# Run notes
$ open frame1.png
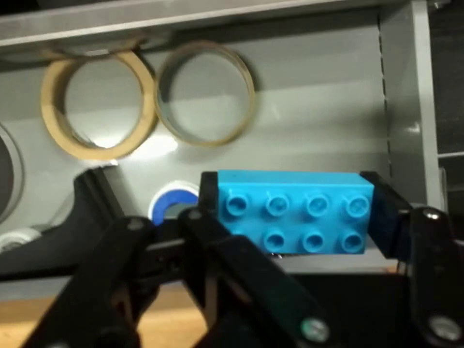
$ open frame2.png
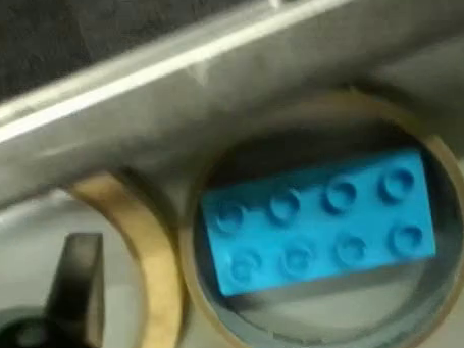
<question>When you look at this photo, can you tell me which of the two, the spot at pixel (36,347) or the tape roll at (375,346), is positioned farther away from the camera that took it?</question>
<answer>The tape roll at (375,346).</answer>
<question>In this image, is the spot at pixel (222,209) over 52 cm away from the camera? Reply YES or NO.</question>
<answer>NO.</answer>
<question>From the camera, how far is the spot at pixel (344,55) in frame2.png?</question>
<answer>~18.3 cm.</answer>
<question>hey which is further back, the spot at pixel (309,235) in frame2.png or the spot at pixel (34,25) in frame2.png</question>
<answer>The spot at pixel (34,25) in frame2.png.</answer>
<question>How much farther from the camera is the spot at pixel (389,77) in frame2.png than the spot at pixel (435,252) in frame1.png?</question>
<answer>13.3 cm.</answer>
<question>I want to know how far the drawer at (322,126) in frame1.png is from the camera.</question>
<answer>~31.6 cm.</answer>
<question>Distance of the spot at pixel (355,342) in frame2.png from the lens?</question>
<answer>~23.6 cm.</answer>
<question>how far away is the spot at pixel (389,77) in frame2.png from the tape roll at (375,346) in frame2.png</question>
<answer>~8.1 cm.</answer>
